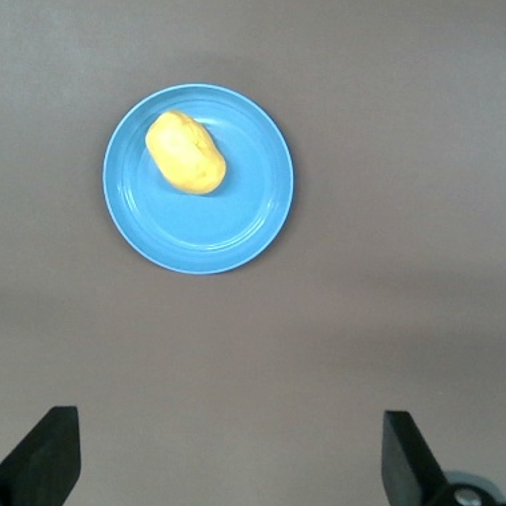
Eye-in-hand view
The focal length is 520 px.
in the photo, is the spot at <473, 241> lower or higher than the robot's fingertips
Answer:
higher
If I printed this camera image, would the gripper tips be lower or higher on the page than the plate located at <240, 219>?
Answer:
lower
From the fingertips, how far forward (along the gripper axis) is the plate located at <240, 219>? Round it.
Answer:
40cm
